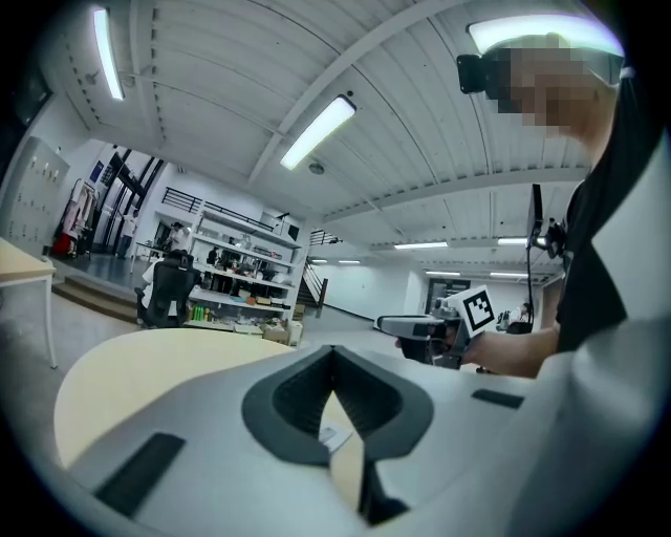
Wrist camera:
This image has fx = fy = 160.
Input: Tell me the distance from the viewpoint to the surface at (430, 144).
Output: 136 cm
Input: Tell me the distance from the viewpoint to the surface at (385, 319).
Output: 25 cm
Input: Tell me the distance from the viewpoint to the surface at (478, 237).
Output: 283 cm
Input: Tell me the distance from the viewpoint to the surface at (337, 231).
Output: 423 cm
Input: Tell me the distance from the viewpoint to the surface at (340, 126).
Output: 144 cm
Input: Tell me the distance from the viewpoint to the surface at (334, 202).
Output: 316 cm
